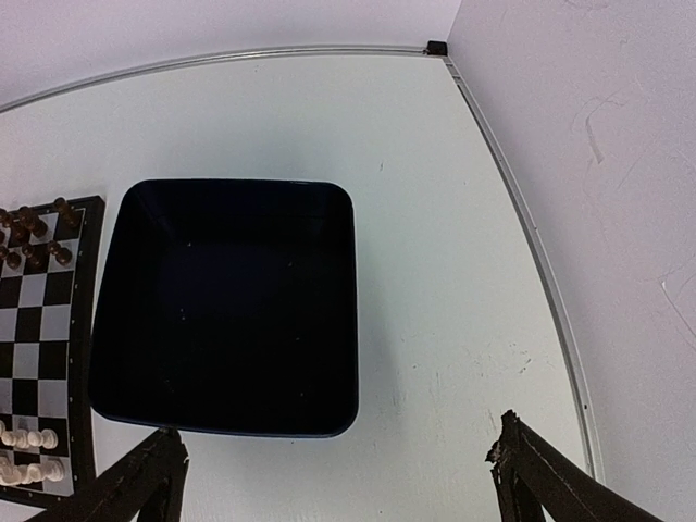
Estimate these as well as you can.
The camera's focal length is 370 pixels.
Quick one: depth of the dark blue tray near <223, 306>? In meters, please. 0.291 m
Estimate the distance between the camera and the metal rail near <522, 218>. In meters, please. 0.364 m
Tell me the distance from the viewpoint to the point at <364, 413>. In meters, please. 0.270 m
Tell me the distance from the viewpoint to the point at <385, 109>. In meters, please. 0.405 m
